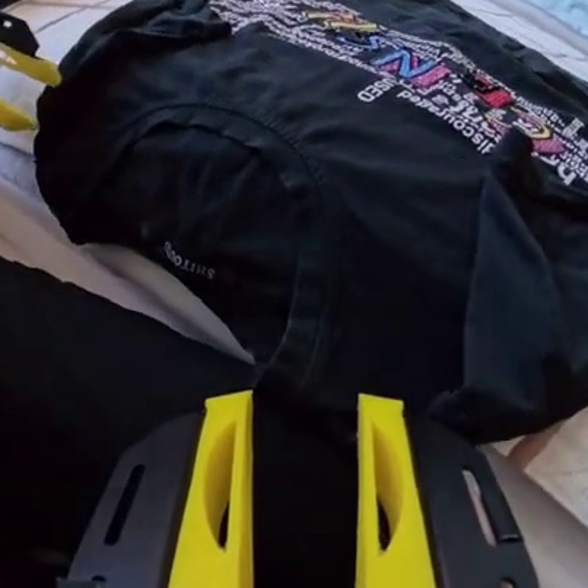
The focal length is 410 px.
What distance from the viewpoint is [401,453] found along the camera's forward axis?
9.1cm

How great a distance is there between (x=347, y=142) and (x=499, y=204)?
0.09 m

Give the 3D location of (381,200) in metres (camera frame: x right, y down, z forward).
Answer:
(0.045, -0.051, 0.220)

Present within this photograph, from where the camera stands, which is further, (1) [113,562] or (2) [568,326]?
(2) [568,326]

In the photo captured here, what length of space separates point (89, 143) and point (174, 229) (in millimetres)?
97

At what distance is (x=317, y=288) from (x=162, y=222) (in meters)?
0.12

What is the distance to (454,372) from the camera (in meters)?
0.19

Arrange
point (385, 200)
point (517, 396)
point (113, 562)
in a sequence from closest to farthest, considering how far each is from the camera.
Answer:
point (113, 562), point (517, 396), point (385, 200)

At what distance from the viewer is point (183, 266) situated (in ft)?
0.88

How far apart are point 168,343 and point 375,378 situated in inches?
4.66

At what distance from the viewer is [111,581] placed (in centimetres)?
5.8

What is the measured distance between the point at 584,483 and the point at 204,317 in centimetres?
26.3

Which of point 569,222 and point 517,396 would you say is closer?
point 517,396

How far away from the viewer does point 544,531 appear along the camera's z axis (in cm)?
17.3

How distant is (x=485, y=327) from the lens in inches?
7.18

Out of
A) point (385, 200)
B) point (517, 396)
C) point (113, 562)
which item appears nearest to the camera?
point (113, 562)

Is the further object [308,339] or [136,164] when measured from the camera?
[136,164]

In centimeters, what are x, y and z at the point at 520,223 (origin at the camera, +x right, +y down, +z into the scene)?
(11.2, -4.3, 19.7)

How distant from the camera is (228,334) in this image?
11.26 inches

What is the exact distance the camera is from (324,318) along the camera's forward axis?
199 millimetres

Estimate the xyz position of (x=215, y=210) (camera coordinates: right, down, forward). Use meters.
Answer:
(-0.045, -0.050, 0.245)

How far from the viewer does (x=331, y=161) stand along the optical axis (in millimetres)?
232

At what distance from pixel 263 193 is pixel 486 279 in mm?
126
